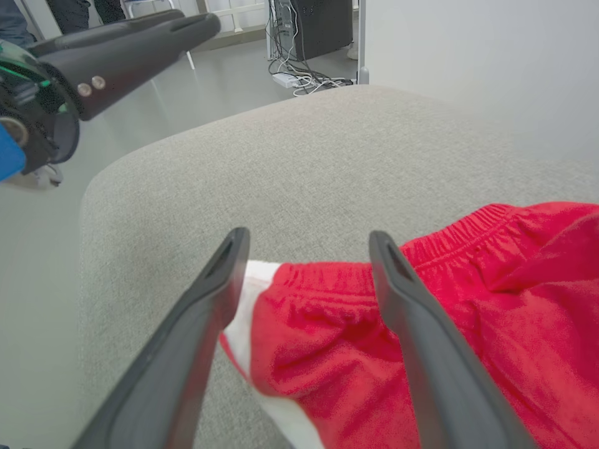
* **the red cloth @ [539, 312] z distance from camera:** 111 millimeters.
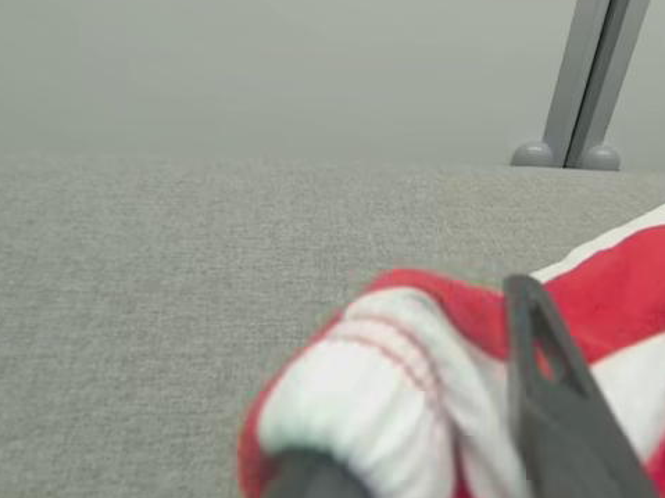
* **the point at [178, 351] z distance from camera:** 216 millimeters.
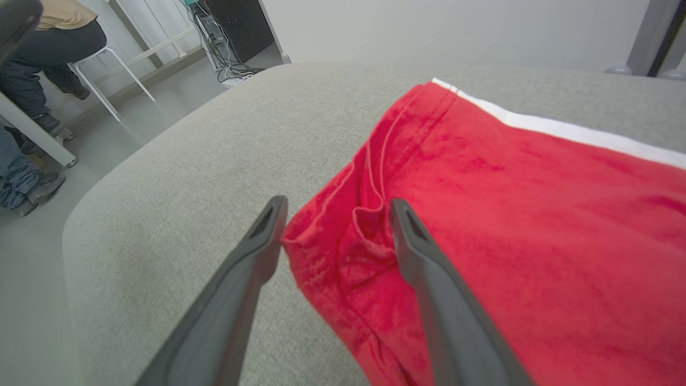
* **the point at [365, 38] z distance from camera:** 720 millimeters.
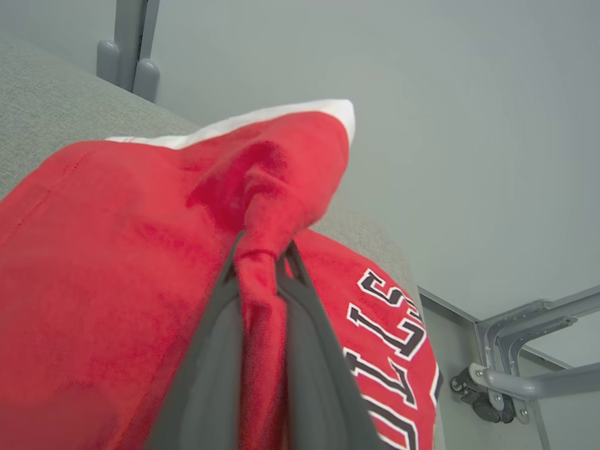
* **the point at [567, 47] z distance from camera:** 431 millimeters.
